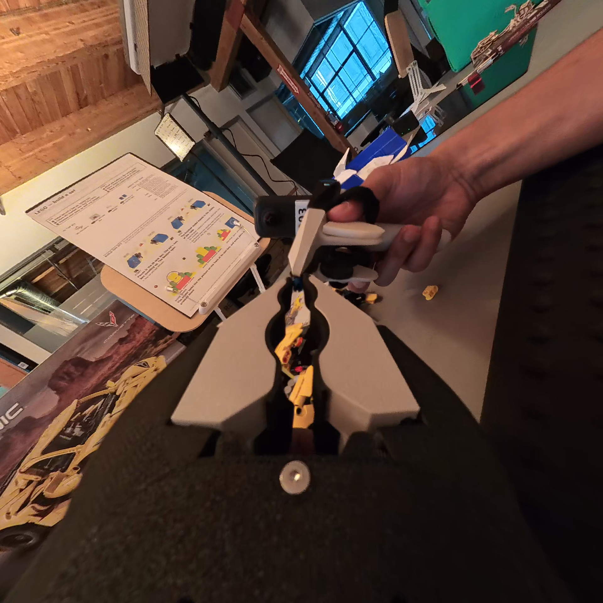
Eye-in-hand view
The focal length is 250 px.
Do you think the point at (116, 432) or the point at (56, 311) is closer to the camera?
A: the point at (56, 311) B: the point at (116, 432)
B: the point at (116, 432)
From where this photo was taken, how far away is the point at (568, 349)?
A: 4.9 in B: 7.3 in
A: 4.9 in
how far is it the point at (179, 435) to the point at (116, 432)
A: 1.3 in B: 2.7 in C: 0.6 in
C: 0.6 in
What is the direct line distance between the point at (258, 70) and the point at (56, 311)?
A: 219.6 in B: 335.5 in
A: 219.6 in
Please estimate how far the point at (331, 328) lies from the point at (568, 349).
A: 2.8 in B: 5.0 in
B: 5.0 in
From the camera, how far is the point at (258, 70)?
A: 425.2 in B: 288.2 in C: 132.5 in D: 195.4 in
D: 195.4 in
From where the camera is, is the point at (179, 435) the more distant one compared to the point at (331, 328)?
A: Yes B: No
B: No
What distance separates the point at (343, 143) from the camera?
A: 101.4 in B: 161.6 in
B: 161.6 in
